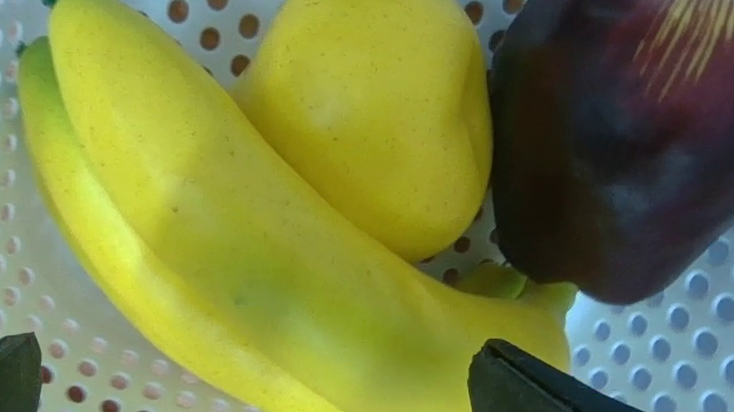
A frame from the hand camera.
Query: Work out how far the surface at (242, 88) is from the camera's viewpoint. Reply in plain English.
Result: By my estimate, the surface at (242, 88) is 18.2 cm from the camera.
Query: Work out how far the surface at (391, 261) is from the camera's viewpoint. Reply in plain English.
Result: By my estimate, the surface at (391, 261) is 17.5 cm from the camera.
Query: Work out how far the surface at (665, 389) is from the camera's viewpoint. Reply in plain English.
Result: By my estimate, the surface at (665, 389) is 22.4 cm from the camera.
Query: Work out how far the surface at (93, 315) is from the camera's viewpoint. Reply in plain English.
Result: By my estimate, the surface at (93, 315) is 24.0 cm from the camera.
